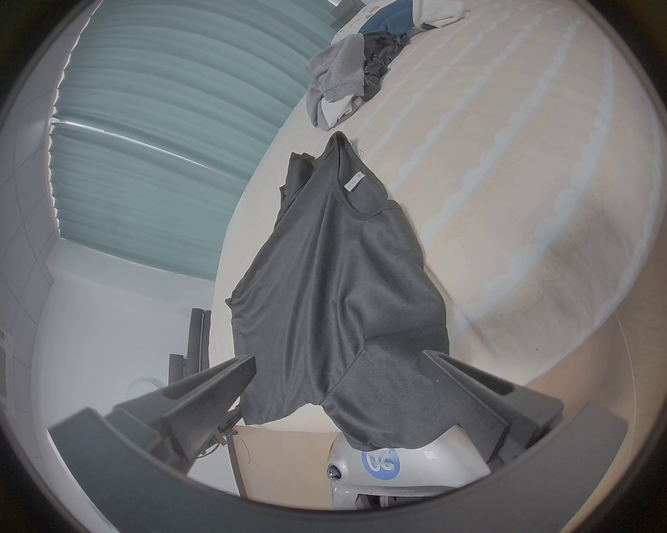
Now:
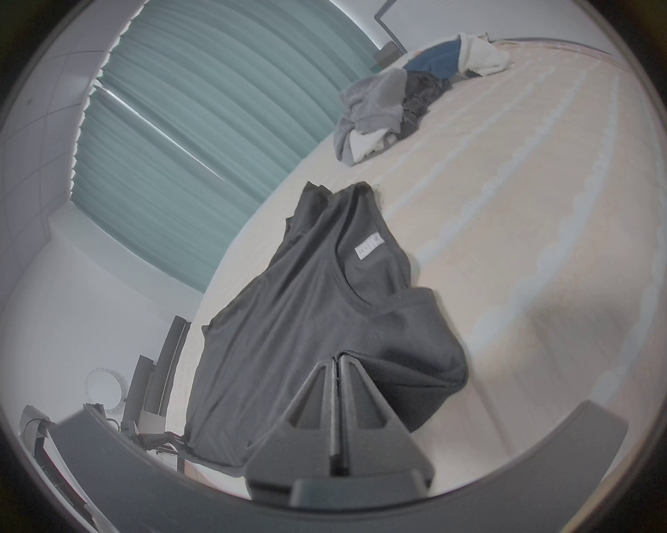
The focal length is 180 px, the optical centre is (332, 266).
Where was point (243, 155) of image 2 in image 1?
[220, 138]
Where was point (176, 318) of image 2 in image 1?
[193, 310]
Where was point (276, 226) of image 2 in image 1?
[271, 197]
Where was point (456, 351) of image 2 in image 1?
[408, 247]
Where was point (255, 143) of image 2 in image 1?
[229, 123]
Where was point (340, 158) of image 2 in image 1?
[316, 125]
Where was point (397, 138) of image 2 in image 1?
[363, 100]
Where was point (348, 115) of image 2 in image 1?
[316, 85]
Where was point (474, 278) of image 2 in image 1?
[419, 201]
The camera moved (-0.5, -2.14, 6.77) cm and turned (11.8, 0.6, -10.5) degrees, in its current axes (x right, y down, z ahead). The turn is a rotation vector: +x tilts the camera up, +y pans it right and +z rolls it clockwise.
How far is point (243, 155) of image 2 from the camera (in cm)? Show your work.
Same point in image 1: (220, 138)
Lens distortion: too large to triangulate
Depth: about 127.0 cm
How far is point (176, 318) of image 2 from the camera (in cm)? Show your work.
Same point in image 1: (193, 310)
Lens distortion: too large to triangulate
Depth: about 177.6 cm
